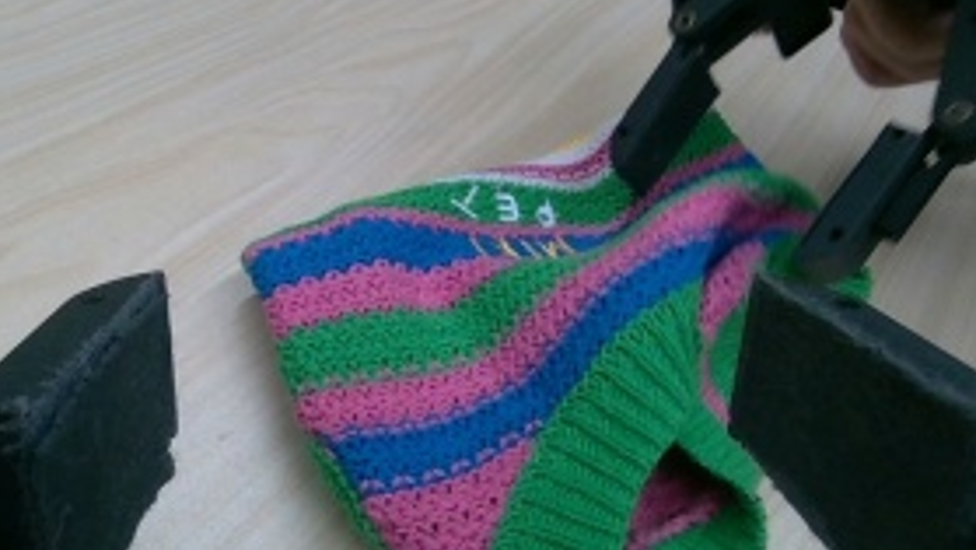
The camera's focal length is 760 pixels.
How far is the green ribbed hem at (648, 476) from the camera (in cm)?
16.6
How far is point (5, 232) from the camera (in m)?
0.219
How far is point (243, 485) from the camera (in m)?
0.176
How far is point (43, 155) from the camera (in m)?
0.243
